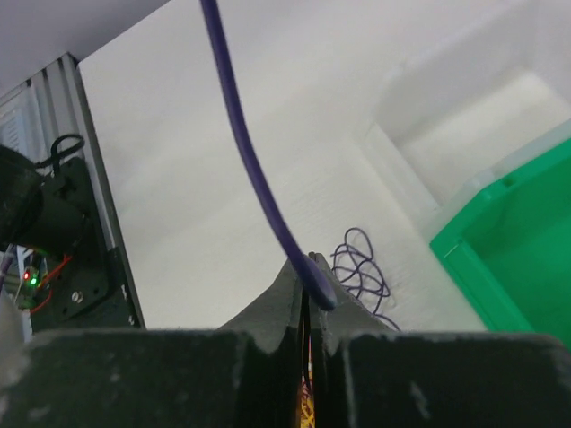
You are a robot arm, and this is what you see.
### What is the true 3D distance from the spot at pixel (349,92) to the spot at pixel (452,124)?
0.110 meters

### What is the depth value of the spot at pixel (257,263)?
0.363 meters

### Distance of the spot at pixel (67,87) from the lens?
0.572 meters

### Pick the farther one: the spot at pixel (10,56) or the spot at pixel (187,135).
the spot at pixel (10,56)

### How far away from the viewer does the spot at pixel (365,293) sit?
0.317 meters

